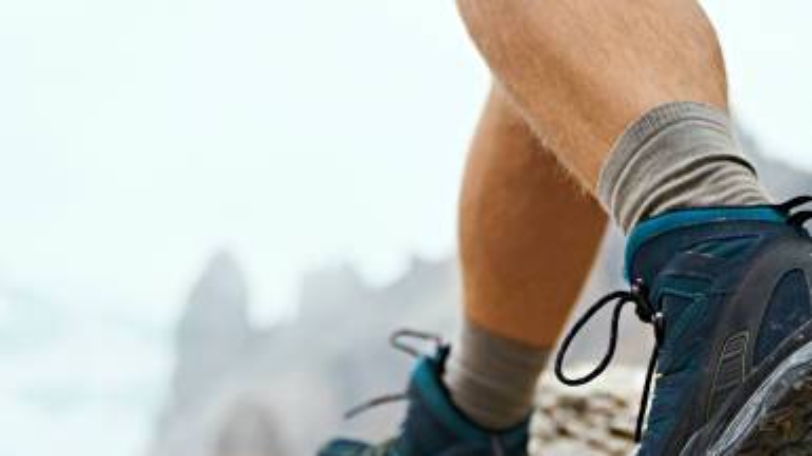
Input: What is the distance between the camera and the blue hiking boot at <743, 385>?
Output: 36.3 in
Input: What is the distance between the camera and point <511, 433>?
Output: 55.8 in
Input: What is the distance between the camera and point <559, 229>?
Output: 51.0 in
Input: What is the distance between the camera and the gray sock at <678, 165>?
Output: 37.1 in
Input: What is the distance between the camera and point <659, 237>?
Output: 37.6 in
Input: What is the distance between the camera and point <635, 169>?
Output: 37.6 in
